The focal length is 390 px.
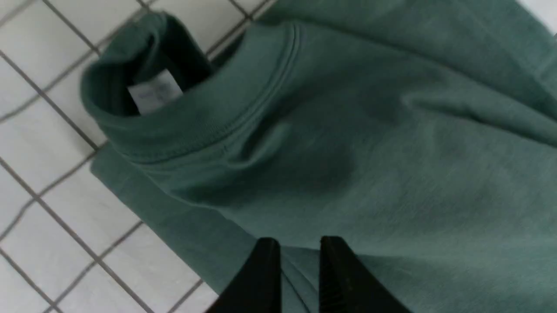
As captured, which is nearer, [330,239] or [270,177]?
[330,239]

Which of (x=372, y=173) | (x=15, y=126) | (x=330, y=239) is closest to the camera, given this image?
(x=330, y=239)

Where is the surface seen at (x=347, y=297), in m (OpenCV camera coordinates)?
(0.012, 0.027, 0.081)

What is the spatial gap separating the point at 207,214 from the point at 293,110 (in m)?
0.07

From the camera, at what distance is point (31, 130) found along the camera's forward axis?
0.753 ft

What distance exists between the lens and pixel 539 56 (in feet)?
0.77

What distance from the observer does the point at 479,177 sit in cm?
21.1

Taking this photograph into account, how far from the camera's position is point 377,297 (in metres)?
0.08

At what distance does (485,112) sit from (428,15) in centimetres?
6.5

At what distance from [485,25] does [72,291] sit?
280mm

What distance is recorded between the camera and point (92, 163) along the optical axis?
22.4 cm

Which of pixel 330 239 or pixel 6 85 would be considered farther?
pixel 6 85

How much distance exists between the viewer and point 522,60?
231 mm

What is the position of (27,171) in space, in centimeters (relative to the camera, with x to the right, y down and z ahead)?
(-14.8, 0.5, 22.6)

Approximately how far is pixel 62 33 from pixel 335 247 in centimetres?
22.4

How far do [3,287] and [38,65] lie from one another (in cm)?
12.8

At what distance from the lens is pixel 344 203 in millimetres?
192

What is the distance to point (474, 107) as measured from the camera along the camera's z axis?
0.22m

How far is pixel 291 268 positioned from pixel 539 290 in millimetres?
137

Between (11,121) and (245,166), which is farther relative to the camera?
(11,121)

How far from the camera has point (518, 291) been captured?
0.22 metres

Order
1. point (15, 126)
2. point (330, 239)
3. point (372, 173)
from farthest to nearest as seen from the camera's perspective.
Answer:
point (15, 126)
point (372, 173)
point (330, 239)

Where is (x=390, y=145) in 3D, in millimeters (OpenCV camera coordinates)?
(53, -9, 200)
